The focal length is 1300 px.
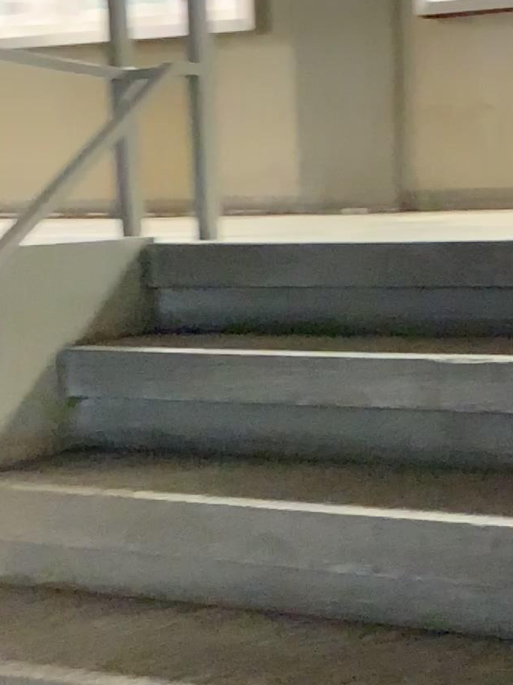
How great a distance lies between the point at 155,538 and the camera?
5.95 ft

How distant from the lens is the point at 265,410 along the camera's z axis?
2.04 m

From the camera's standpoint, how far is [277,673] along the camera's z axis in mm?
1569

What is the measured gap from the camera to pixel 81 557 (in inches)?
74.0

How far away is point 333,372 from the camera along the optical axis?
6.56 feet

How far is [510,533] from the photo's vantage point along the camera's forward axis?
156 centimetres

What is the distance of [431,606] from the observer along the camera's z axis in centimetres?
164
